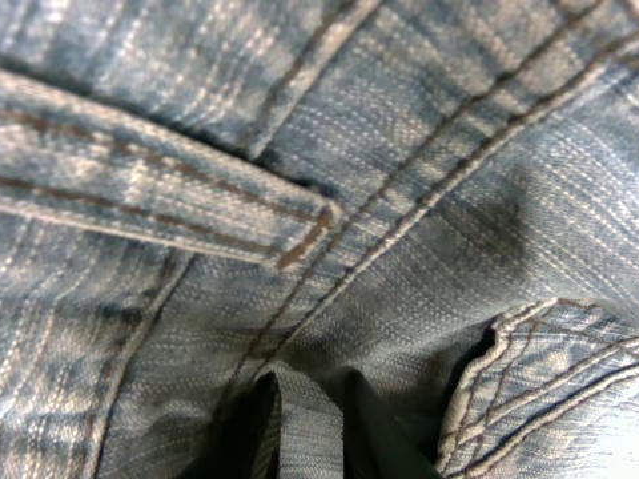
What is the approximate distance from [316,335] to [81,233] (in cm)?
4.9

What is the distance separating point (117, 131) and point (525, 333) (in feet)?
0.329

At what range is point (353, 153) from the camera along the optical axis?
7.7cm

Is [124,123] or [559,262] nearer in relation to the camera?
[124,123]

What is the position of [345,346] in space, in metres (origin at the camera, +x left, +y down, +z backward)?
(-0.006, 0.023, -0.094)

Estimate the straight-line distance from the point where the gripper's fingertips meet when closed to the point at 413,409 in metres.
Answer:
0.030

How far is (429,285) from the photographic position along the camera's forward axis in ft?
0.304

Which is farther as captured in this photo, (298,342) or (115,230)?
(298,342)

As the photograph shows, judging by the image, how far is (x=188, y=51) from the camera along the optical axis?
0.201 feet

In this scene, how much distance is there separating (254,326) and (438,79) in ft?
0.187

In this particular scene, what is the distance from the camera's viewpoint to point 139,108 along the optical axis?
0.063 meters

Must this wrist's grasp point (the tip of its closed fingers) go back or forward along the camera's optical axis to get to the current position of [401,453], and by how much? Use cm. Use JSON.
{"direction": "back", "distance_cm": 3.4}

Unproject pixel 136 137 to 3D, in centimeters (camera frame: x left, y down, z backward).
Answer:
(2.6, -1.5, -6.1)

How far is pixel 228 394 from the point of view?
89mm

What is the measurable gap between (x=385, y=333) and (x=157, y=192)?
0.184 ft

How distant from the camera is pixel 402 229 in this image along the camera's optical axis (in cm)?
8.7

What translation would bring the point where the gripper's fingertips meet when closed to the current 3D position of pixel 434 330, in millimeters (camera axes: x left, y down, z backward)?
(-28, -14, -2)

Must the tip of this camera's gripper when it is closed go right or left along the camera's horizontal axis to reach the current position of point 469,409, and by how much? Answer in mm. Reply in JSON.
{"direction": "right", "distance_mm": 41}

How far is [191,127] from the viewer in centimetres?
6.6

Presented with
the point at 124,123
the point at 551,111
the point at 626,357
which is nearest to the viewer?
the point at 124,123

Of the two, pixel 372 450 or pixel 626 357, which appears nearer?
pixel 372 450

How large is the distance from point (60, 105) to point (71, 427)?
5.9 cm

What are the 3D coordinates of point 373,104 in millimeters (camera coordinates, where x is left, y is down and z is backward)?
(-9, -23, -73)

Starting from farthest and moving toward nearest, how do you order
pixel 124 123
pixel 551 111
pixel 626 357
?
1. pixel 626 357
2. pixel 551 111
3. pixel 124 123

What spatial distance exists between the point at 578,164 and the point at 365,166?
0.146 ft

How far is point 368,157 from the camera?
78mm

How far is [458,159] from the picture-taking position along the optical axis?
82 millimetres
